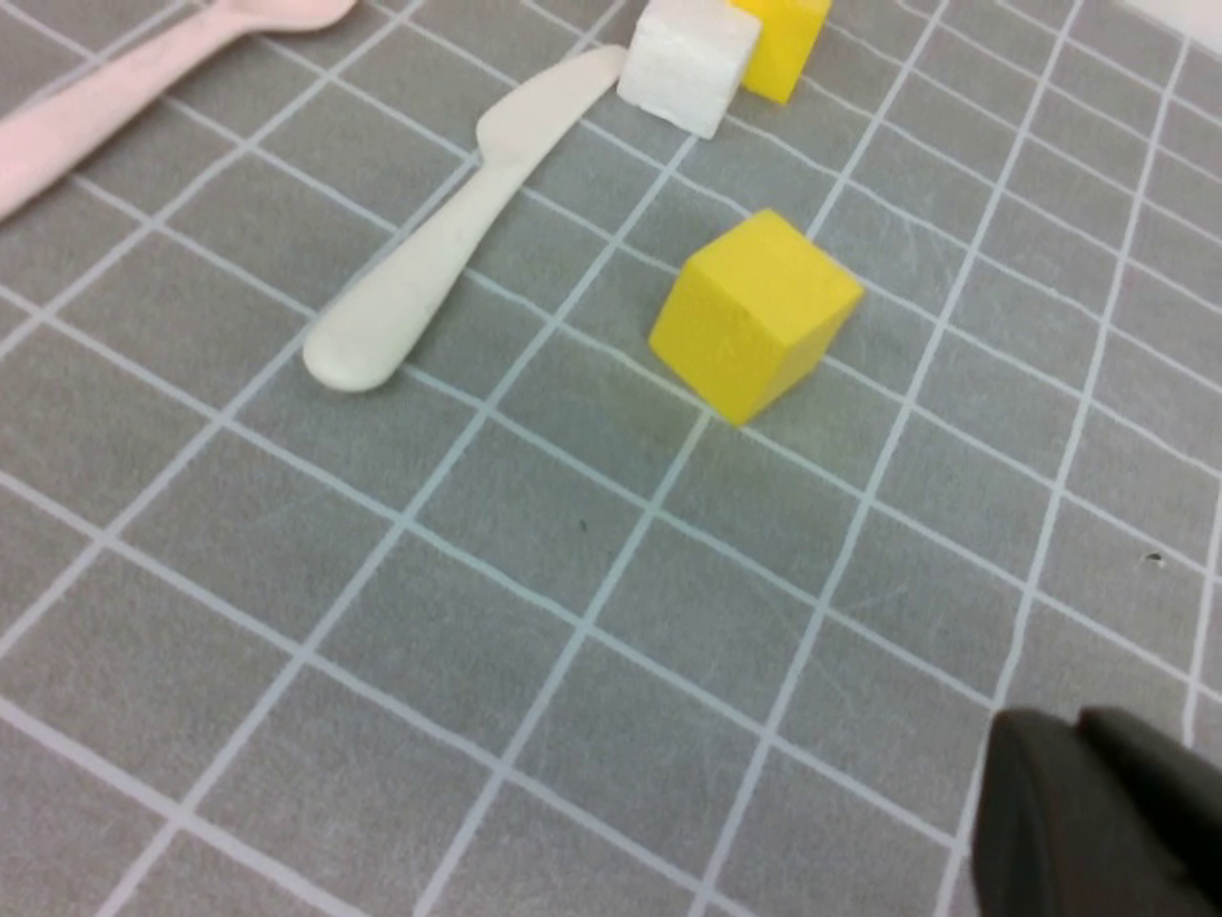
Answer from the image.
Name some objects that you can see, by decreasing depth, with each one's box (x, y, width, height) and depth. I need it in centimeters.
yellow cube: [731, 0, 100, 103], 37.5 cm
white cube: [617, 0, 143, 139], 35.7 cm
yellow cube: [649, 210, 216, 214], 28.7 cm
white plastic knife: [304, 46, 322, 346], 28.3 cm

